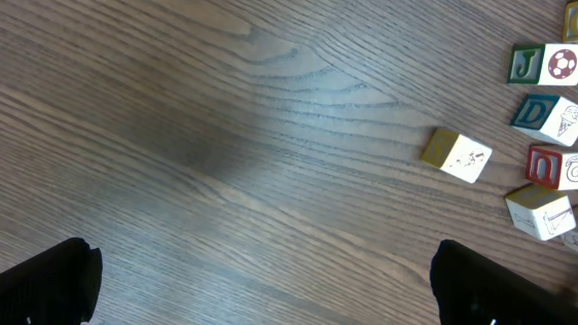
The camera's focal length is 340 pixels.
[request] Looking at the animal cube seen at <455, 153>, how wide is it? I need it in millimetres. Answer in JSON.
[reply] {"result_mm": 28}
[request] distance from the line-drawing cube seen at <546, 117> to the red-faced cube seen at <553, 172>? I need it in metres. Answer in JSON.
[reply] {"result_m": 0.048}
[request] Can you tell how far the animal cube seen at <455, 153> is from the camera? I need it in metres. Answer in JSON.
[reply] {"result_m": 0.250}
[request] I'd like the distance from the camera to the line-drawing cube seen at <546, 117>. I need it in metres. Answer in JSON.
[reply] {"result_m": 0.251}
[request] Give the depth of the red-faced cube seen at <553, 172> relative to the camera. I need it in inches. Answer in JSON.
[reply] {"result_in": 10.4}
